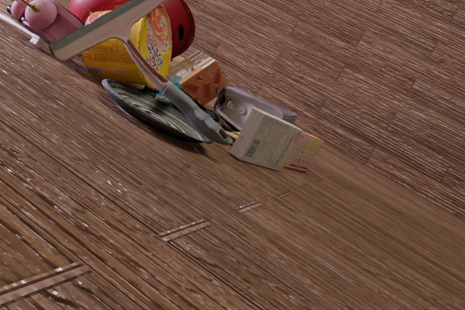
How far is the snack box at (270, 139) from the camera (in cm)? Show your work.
Edges: (276, 116), (251, 163)
True span ≈ 8.9 cm
Apparent span = √((276 − 251)² + (163 − 116)²) = 53 px
Focal length ≈ 560 px
Distance = focal length × true span / apparent span = 560 × 8.9 / 53 = 94.0 cm
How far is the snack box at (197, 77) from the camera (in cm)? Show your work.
Edges: (172, 59), (218, 94)
True span ≈ 12.6 cm
Apparent span = √((218 − 172)² + (94 − 59)²) = 58 px
Distance = focal length × true span / apparent span = 560 × 12.6 / 58 = 121.7 cm
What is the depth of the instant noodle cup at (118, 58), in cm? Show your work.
Edges: (81, 54), (171, 54)
True span ≈ 14.6 cm
Apparent span = 171 − 81 = 90 px
Distance = focal length × true span / apparent span = 560 × 14.6 / 90 = 90.8 cm
